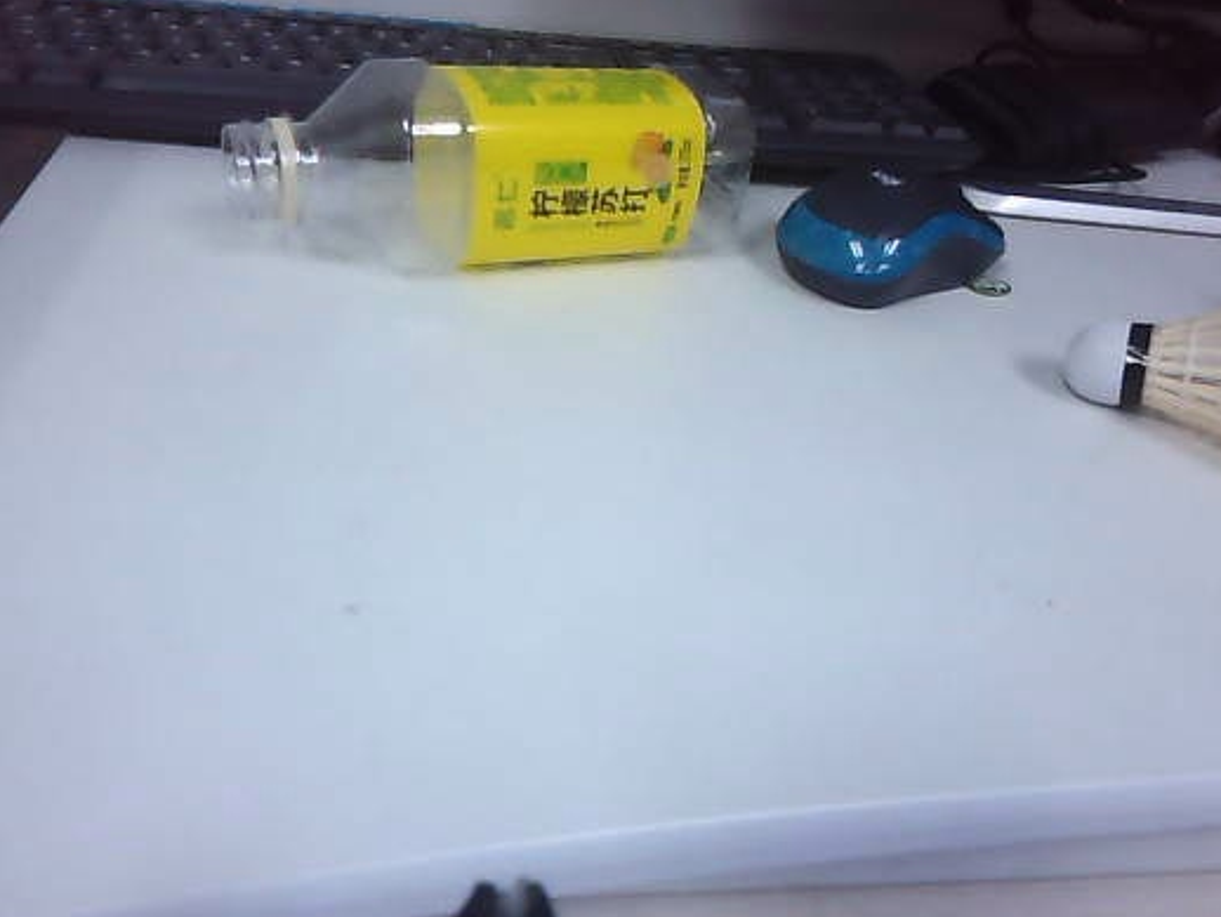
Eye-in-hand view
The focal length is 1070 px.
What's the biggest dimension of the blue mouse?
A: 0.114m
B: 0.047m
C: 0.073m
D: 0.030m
C
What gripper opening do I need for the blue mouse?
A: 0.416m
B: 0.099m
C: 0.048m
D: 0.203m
C
